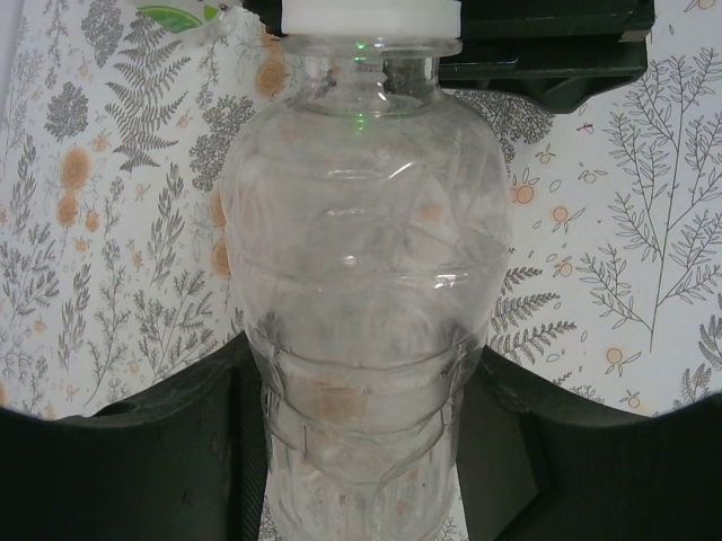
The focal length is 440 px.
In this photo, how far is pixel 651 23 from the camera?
0.16 m

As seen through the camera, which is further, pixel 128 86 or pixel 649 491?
pixel 128 86

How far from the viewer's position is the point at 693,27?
0.802 feet

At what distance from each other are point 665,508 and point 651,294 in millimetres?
253

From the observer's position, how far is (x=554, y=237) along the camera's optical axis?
0.27 meters

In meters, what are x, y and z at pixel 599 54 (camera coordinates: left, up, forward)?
(-0.096, 0.086, 0.172)

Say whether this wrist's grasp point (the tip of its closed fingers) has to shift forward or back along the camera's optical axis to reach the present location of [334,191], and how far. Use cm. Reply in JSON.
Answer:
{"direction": "back", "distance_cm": 5.6}

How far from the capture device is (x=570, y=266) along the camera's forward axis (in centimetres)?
26.5

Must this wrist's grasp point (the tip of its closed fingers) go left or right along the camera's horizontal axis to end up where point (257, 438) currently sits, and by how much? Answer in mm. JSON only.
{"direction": "left", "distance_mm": 27}

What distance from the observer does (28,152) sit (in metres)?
0.46

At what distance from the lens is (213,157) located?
0.37 metres

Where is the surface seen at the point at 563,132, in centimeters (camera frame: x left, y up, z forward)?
(-12.6, 8.5, 26.8)

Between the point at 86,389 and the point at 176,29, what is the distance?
33.4 cm

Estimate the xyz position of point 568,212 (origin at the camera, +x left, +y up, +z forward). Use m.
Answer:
(-0.128, 0.036, 0.266)

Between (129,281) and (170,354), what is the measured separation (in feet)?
0.27

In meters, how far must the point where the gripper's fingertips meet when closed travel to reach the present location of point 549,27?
0.13

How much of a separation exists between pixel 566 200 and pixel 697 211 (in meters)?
0.07

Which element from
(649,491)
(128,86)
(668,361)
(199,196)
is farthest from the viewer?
(128,86)

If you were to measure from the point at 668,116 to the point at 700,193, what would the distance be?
4.7cm

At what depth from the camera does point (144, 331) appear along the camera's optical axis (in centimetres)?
39.2

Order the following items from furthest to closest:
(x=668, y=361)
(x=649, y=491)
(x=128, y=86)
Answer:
(x=128, y=86), (x=668, y=361), (x=649, y=491)

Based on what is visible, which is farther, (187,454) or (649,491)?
(187,454)

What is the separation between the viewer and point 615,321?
0.840 ft

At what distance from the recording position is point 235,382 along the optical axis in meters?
0.10

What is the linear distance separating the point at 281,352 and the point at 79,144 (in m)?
0.43

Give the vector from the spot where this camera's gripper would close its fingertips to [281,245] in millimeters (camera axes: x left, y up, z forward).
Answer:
(18, 25, -52)

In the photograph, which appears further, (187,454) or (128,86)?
(128,86)
